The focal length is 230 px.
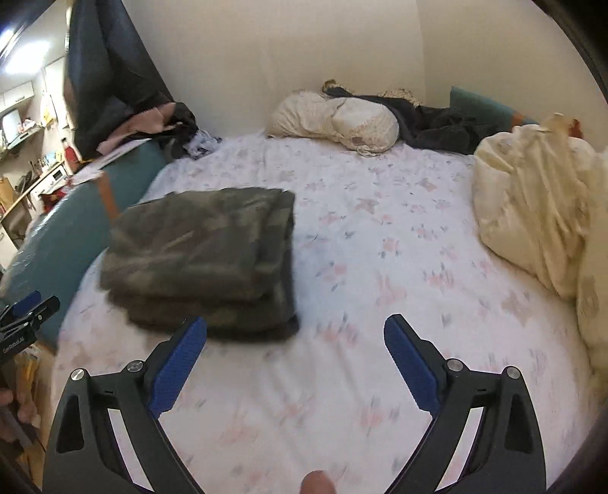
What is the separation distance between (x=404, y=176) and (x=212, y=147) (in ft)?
2.63

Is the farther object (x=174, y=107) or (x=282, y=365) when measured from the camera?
(x=174, y=107)

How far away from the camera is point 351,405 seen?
0.22 meters

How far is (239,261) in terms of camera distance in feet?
0.81

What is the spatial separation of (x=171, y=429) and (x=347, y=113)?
0.96 meters

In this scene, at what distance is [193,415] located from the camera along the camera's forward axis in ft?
0.75

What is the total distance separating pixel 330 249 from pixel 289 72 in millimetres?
1083

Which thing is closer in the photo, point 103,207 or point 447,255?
point 447,255

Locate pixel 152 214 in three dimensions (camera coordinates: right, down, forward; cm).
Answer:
(-21.7, -5.9, 31.1)

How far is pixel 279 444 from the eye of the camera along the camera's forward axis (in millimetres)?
197

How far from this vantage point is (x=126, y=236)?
290mm

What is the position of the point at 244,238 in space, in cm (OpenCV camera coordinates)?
(-5.6, -1.6, 26.6)

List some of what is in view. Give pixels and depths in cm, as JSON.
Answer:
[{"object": "bedsheet", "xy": [380, 243], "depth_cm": 38.6}]

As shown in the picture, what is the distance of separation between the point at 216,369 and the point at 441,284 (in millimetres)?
347

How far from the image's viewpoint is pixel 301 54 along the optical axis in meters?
0.88

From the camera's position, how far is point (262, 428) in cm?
21.3

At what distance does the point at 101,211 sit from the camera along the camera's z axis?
0.49 m

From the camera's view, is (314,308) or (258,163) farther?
(258,163)
